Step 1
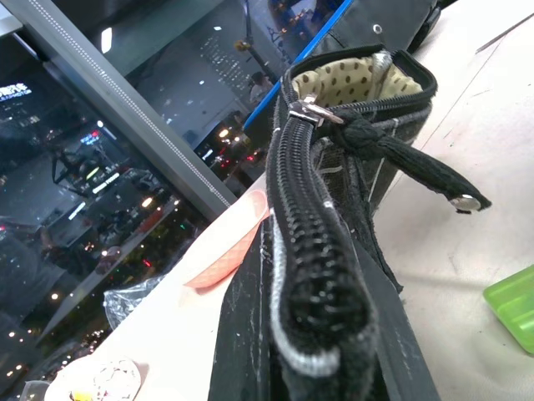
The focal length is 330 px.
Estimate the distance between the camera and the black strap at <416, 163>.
93 mm.
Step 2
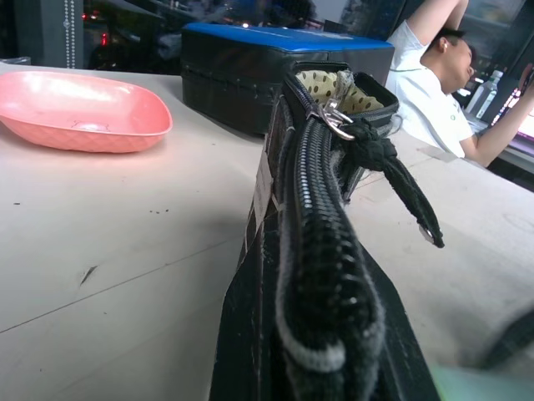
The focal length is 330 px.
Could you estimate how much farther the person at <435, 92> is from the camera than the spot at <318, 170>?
902 mm.
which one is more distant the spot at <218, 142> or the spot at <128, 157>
The spot at <218, 142>.
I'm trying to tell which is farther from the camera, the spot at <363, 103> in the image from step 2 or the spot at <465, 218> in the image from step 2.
The spot at <465, 218> in the image from step 2.
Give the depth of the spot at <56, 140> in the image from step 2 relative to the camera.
268 mm.
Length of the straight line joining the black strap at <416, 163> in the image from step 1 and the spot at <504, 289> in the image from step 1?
76 mm.
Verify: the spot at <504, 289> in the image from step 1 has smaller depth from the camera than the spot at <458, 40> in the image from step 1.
Yes.
